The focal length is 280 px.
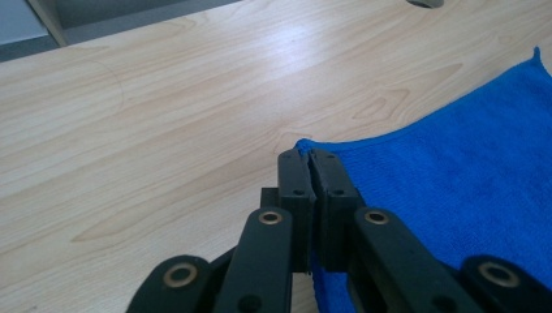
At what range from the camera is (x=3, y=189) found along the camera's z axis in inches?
6.62

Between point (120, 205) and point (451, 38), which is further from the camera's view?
point (451, 38)

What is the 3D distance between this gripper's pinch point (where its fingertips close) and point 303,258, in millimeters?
39

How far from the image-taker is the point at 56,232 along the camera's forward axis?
6.12 inches

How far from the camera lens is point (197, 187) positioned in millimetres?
176

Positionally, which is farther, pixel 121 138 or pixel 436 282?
pixel 121 138

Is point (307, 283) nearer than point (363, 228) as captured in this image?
No

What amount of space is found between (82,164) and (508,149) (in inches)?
11.52

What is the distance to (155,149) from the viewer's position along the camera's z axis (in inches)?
7.47

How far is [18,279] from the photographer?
0.142m

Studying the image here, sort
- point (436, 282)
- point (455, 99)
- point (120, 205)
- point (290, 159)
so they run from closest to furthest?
point (436, 282) < point (290, 159) < point (120, 205) < point (455, 99)

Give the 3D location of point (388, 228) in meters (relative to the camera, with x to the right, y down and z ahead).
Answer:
(0.027, 0.018, 0.069)

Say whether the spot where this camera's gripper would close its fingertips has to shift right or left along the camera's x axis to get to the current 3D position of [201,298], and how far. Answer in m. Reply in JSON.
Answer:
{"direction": "left", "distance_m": 0.024}

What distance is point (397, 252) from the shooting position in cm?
6.0

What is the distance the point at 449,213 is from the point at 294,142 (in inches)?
4.23

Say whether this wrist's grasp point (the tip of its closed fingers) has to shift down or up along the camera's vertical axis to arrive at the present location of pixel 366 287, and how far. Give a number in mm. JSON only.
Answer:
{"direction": "down", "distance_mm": 25}

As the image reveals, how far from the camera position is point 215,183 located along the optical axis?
17.8 centimetres

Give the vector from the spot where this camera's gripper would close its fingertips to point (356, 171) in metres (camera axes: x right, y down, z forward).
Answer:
(0.043, 0.002, 0.072)

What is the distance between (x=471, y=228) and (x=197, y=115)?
0.195m

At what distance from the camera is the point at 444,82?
0.792 feet

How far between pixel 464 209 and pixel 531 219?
0.040 meters

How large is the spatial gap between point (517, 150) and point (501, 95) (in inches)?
2.19

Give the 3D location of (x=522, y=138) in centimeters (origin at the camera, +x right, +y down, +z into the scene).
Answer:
(18.2, -1.3, 20.7)

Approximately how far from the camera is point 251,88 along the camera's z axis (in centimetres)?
22.7

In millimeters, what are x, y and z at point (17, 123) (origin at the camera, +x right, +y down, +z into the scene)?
(-181, -23, 196)

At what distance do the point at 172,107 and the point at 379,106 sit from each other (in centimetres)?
15.9

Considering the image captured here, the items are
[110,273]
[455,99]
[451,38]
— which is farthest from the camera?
[451,38]
